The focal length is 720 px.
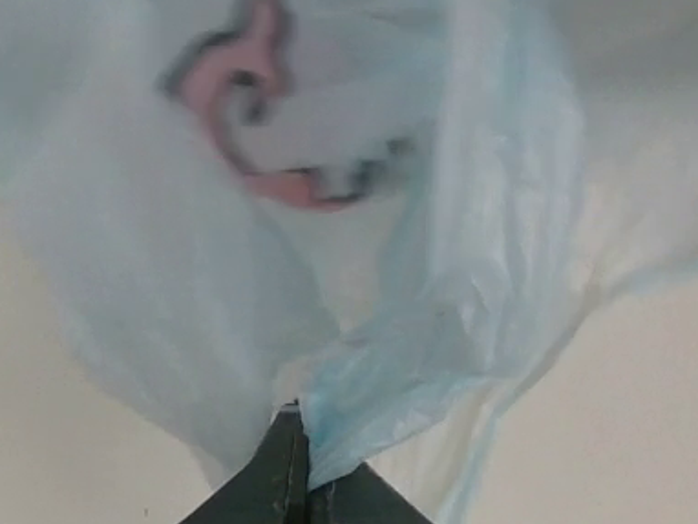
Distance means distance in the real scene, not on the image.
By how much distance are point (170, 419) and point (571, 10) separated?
0.721 feet

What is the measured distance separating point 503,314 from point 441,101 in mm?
85

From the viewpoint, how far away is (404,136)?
0.906 ft

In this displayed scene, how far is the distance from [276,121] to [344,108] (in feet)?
0.086

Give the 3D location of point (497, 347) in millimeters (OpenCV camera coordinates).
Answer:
(58, 34, 280)

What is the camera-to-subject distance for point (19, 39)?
10.62 inches

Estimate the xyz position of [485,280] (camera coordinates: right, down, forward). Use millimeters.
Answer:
(52, 7, 276)

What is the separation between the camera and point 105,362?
0.932ft

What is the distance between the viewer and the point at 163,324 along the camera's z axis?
280 mm

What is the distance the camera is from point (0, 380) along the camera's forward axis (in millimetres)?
284

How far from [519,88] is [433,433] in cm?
13.8

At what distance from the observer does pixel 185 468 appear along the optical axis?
0.947 ft

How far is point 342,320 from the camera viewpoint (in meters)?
0.291

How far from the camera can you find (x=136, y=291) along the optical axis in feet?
0.916
